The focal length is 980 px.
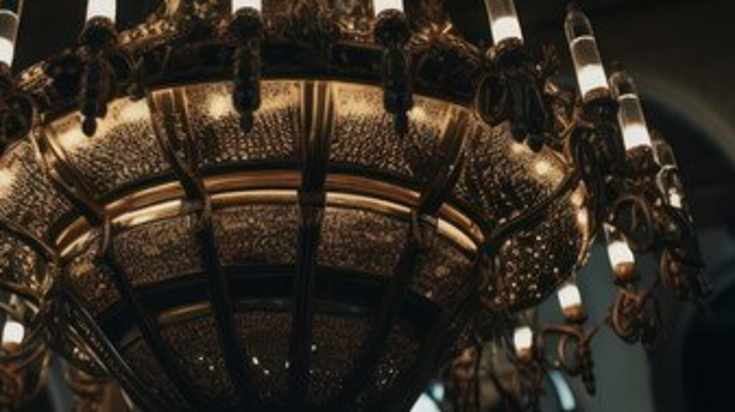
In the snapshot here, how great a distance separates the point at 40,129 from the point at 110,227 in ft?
1.08

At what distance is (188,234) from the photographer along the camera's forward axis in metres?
2.68

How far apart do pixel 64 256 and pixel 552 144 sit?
143cm

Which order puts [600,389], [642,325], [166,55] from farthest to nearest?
[600,389]
[642,325]
[166,55]

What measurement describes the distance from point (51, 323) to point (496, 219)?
1.35m

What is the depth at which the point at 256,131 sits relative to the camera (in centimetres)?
265

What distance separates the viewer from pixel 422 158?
2.72 meters

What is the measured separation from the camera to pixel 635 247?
2752 millimetres

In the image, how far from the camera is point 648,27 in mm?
7660

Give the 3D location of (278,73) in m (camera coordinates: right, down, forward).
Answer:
(-0.23, -0.34, 2.49)

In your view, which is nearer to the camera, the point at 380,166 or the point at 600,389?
the point at 380,166

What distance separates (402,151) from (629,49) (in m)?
5.35

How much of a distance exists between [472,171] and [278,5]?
0.75 metres

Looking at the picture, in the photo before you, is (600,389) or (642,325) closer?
(642,325)

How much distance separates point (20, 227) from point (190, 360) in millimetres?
621

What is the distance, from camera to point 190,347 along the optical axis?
2.73 metres

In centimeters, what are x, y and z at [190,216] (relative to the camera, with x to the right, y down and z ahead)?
(-48, 3, 262)

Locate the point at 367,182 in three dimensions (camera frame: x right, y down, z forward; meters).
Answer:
(0.00, -0.07, 2.72)

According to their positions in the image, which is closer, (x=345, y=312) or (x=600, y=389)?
(x=345, y=312)

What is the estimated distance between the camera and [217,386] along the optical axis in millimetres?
2753

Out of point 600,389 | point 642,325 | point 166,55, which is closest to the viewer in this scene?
point 166,55

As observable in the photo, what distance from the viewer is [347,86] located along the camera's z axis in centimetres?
258

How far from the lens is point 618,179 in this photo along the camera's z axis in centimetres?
270
